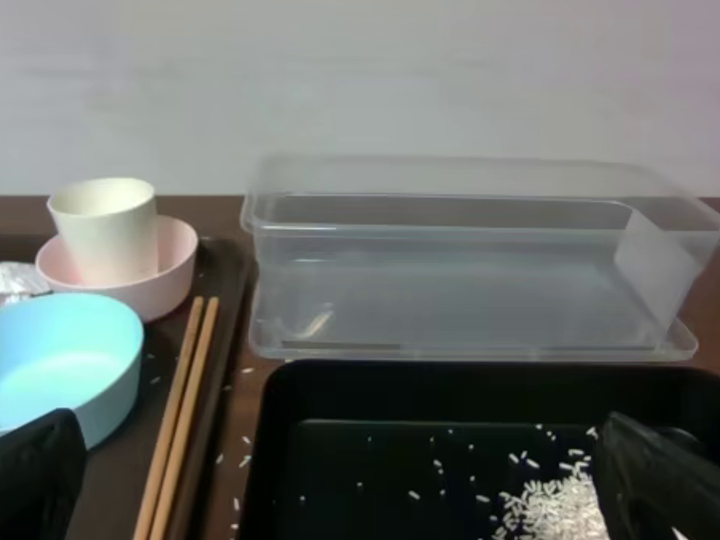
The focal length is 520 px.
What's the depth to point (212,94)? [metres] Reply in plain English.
Looking through the camera, point (212,94) is about 0.555 metres away.

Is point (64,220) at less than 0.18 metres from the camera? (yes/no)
no

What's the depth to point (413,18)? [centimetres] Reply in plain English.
The camera is separated from point (413,18) by 53.3 centimetres.

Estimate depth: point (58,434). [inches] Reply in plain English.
Point (58,434) is at a depth of 3.4 inches.

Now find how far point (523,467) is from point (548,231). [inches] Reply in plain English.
A string stretched from point (548,231) to point (523,467) would measure 5.6 inches.

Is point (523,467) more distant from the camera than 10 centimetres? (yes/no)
yes

